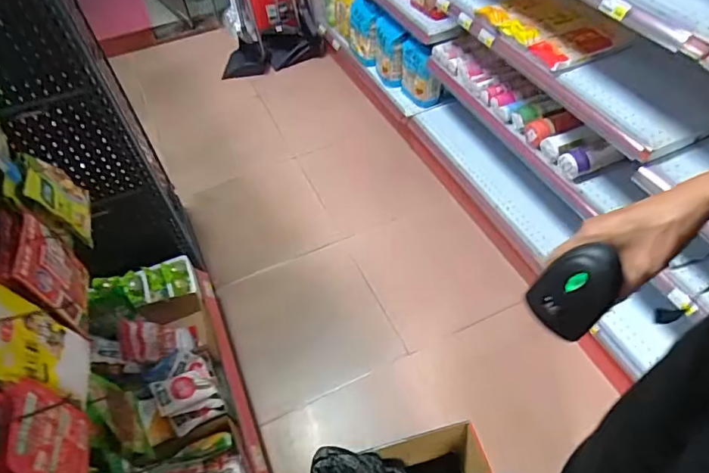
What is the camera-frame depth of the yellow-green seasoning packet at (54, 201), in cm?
85.1
